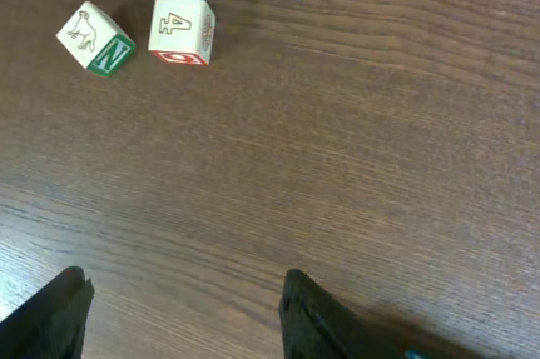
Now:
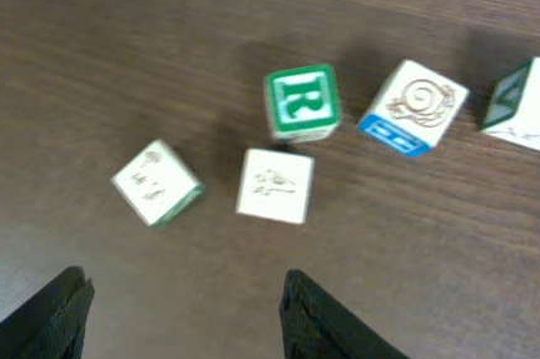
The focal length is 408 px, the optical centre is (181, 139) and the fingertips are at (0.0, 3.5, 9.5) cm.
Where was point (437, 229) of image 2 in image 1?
[322, 57]
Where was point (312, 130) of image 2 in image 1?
out of view
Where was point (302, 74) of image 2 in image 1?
out of view
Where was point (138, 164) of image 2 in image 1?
[73, 22]
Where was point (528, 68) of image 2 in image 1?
out of view
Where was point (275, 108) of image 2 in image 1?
out of view
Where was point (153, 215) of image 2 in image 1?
[86, 60]
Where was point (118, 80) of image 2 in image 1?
out of view
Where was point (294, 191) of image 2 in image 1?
[190, 28]
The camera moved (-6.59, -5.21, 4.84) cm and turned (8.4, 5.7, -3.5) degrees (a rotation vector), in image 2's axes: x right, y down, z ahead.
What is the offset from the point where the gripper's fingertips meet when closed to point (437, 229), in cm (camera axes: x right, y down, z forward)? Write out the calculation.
In image 1: (322, 57)
Lens distortion: small
With the camera's turn undone = (322, 57) rotated by (-8.4, -5.7, 3.5) degrees = (279, 126)
Disparity in x = 279 - 437 = -158 px
Pixels from centre = 279 - 181 = 98 px
Depth = (focal length * move right - pixels from centre * move ahead) / disparity = (408 * (-6.59) - 98 * 4.84) / (-158) = (-2688.72 - 474.32) / (-158) = -3163.04 / (-158) = 20.0 cm
Right of the camera ~ 12.7 cm
Down from the camera ~ 4.4 cm
Offset = (right, down, depth) - fingertips = (12.7, 4.4, 20.0) - (0.0, 3.5, 9.5) = (12.7, 0.9, 10.5) cm
Is that point where the fingertips would close? no
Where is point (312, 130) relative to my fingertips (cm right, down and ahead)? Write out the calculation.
In image 1: out of view, so can't triangulate
Estimated depth ~ 19.2 cm
Right of the camera = (x - centre x) * depth / focal length = (312 - 181) * 19.2 / 408 = 6.2 cm
Down from the camera = (y - centre y) * depth / focal length = (130 - 139) * 19.2 / 408 = -0.4 cm
Offset = (right, down, depth) - fingertips = (6.2, -0.4, 19.2) - (0.0, 3.5, 9.5) = (6.2, -3.9, 9.7) cm
Is that point where the fingertips would close? no
